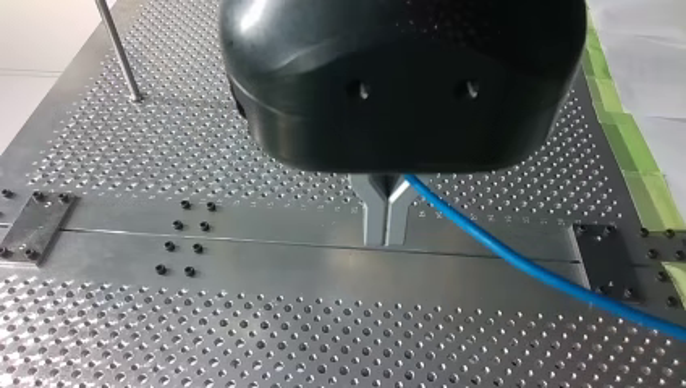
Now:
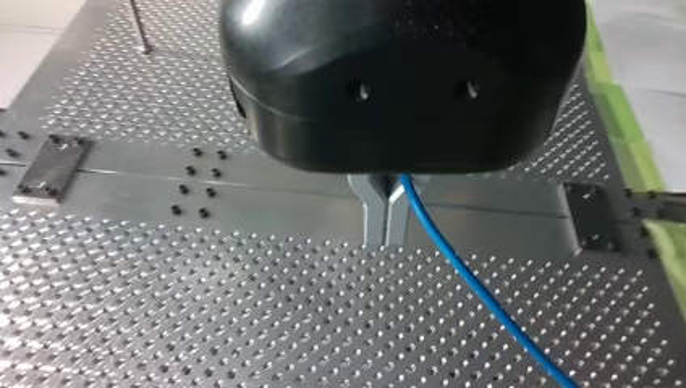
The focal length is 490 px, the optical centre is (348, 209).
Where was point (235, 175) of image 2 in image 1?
[225, 228]
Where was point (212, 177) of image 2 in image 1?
[201, 231]
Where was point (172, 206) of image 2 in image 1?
[157, 265]
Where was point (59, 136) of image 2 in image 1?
[44, 193]
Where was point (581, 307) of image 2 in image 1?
[599, 366]
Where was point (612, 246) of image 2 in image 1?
[628, 294]
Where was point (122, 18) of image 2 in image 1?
[114, 66]
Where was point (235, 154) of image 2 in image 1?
[225, 205]
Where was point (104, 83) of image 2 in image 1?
[93, 134]
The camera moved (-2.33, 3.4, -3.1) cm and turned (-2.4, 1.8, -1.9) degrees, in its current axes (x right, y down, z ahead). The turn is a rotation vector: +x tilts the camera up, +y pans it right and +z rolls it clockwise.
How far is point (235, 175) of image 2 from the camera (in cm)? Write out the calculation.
Match in image 1: (225, 228)
Lens distortion: small
With the camera's turn undone = (225, 228) rotated by (2.4, -1.8, 1.9) degrees = (208, 203)
Shift in y = 203 − 175 = 28 px
Pixels from centre = 203 − 209 = -6 px
Depth = (focal length × move down − pixels from centre × move ahead) / shift = (490 × 3.4 − (-6) × (-3.1)) / 28 = (1666 − 18.6) / 28 = 1647.4 / 28 = 58.8 cm
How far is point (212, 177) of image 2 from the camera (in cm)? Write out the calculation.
Match in image 1: (201, 231)
Lens distortion: small
With the camera's turn undone = (201, 231) rotated by (2.4, -1.8, 1.9) degrees = (184, 205)
Shift in x = 184 − 212 = -28 px
Pixels from centre = 184 − 348 = -164 px
Depth = (focal length × move right − pixels from centre × move ahead) / shift = (490 × (-2.33) − (-164) × (-3.1)) / (-28) = (-1141.7 − 508.4) / (-28) = -1650.1 / (-28) = 58.9 cm
